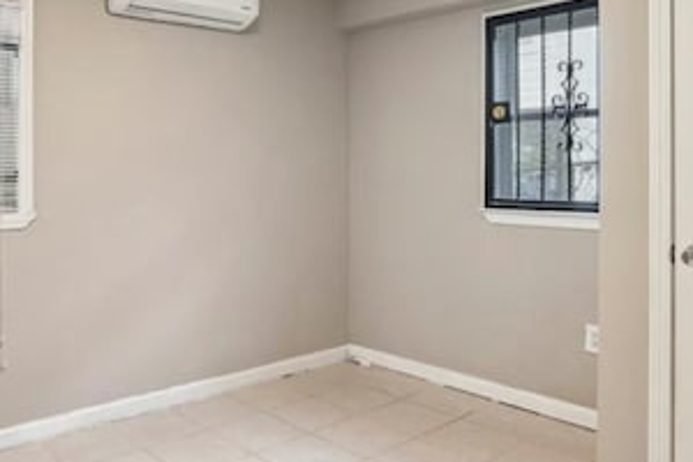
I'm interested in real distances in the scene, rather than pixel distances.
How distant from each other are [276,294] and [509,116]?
5.39 feet

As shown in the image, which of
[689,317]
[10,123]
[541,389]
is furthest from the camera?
[541,389]

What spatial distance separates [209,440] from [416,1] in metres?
2.55

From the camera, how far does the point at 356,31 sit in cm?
436

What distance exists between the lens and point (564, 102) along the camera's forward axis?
358 centimetres

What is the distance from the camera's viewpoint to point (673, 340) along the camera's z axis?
2402 mm

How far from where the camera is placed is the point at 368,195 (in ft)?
14.5

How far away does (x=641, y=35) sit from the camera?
7.83 ft

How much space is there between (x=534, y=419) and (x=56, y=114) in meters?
2.74

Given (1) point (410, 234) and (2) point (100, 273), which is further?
(1) point (410, 234)

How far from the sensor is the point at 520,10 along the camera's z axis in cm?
365

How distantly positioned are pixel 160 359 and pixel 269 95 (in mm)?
1609

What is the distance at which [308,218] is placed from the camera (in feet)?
14.1

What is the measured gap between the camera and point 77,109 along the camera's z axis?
3121mm

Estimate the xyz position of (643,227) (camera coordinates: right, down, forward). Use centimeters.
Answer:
(94, -2, 244)

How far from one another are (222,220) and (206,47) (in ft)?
3.15

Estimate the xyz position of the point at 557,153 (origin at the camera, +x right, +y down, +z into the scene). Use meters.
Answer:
(1.02, -0.40, 3.63)

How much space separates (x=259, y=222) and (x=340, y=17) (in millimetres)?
1405

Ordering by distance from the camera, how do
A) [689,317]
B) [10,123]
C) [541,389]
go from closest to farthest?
1. [689,317]
2. [10,123]
3. [541,389]

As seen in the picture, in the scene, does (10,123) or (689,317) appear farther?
(10,123)

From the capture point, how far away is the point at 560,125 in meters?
3.60

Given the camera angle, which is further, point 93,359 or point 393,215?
point 393,215

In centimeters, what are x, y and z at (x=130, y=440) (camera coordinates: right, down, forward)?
(-100, 95, 313)
